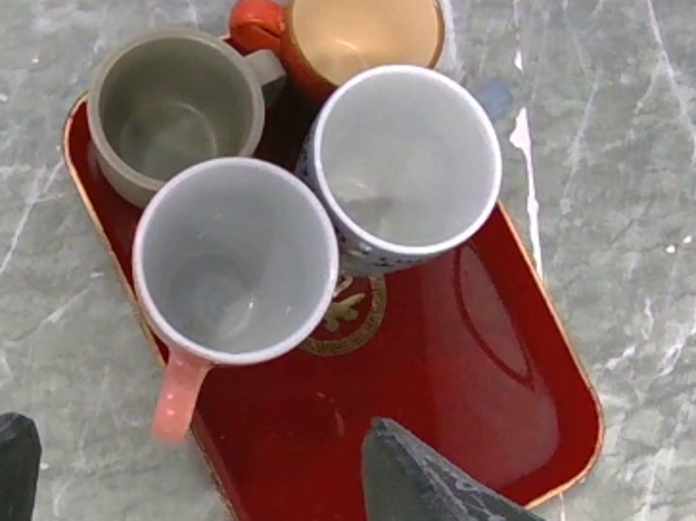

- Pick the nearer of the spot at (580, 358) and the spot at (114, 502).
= spot at (114, 502)
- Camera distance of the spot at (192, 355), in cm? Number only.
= 26.5
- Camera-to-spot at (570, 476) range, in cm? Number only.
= 36.8
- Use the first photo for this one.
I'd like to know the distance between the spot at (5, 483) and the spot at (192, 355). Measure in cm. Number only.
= 14.5
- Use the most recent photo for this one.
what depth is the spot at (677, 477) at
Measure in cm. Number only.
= 40.2
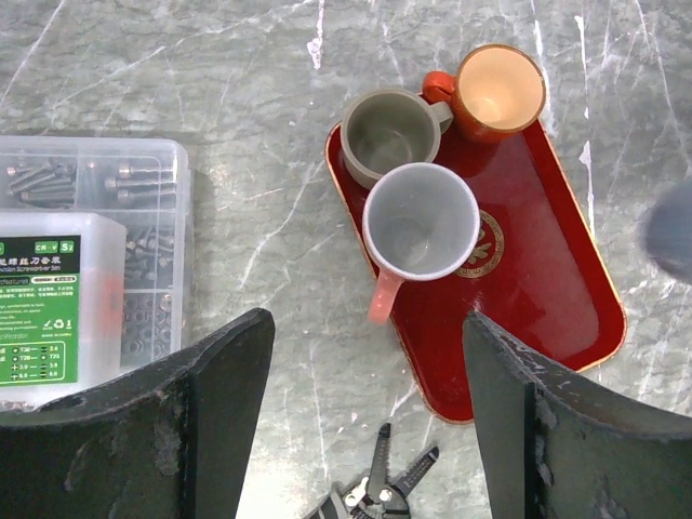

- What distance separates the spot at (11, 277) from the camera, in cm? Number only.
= 26.5
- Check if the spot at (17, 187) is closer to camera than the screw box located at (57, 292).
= No.
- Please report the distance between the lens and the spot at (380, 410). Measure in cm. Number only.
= 34.4
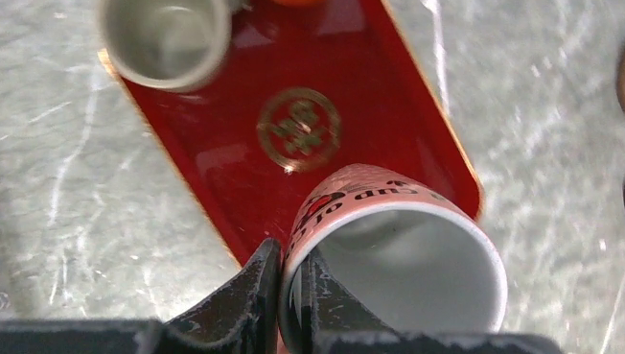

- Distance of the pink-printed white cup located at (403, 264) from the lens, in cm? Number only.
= 17.8
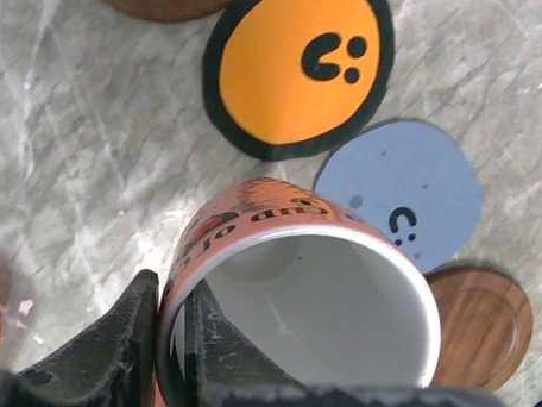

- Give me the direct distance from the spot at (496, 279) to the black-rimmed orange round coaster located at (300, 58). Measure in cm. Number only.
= 16.0
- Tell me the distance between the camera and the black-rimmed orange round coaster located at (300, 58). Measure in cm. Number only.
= 23.3
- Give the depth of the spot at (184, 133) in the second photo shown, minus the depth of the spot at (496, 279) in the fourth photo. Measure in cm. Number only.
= 7.6
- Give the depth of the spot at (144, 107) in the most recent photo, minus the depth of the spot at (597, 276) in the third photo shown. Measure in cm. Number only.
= -9.6
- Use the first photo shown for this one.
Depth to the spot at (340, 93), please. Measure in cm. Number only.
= 29.4
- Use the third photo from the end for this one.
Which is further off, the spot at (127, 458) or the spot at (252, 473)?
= spot at (252, 473)
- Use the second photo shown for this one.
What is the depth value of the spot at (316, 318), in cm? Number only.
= 35.1
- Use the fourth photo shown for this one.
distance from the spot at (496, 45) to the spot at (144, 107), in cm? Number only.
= 16.6
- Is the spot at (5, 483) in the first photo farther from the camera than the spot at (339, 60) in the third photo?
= No.
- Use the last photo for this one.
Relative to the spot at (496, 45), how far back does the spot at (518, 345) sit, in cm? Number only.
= 5.2
